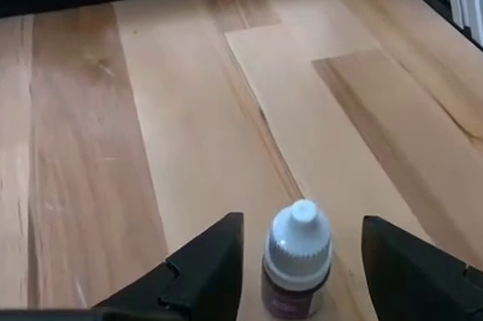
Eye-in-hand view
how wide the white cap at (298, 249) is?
approximately 1.7 cm
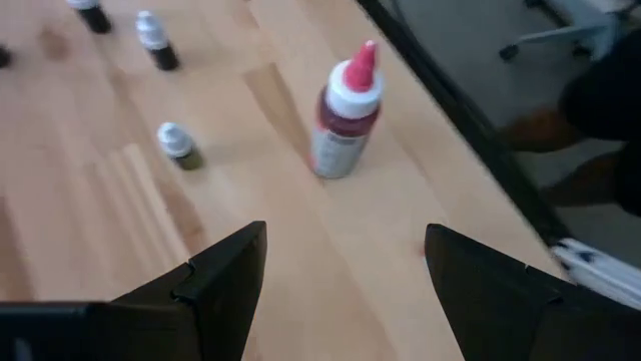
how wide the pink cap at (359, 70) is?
approximately 1.2 cm
